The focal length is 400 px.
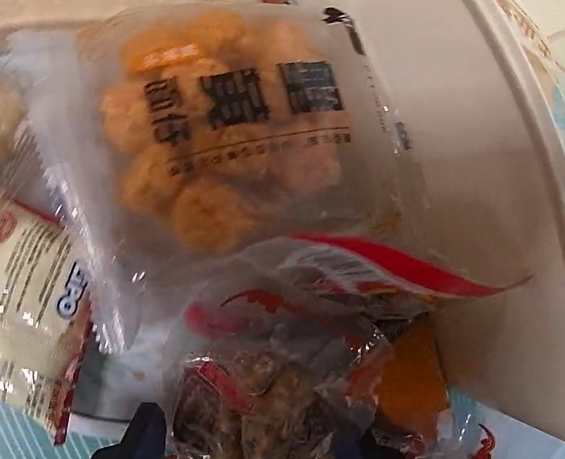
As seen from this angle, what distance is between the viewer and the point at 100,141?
10.1cm

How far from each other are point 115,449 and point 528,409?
0.14m

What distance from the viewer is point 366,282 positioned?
8.8 cm

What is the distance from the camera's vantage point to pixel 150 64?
0.330 ft

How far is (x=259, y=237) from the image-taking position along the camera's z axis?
10.8 cm

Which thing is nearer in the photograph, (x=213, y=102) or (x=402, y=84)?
(x=213, y=102)

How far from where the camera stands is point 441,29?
105 mm

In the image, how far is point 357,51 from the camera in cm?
12.1

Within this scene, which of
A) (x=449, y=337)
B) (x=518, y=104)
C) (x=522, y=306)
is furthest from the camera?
(x=449, y=337)

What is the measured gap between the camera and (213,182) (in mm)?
104

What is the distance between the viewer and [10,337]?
0.10 meters

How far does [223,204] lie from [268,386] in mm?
51

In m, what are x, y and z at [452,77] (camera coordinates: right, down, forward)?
(0.052, -0.049, 0.111)

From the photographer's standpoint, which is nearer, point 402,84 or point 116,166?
point 116,166

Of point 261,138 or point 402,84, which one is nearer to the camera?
point 261,138

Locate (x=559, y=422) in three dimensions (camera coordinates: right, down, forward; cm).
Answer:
(9.8, 5.9, 10.3)

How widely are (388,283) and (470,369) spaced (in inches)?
3.78

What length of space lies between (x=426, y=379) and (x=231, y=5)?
0.15 m

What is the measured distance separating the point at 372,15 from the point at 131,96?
8.9 centimetres

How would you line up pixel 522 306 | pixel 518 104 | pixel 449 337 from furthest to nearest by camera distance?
pixel 449 337
pixel 522 306
pixel 518 104

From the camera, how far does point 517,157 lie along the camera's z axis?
99mm

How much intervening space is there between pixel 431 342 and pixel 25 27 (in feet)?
0.67

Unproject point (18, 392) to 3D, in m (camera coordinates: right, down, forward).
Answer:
(-0.080, 0.046, 0.095)
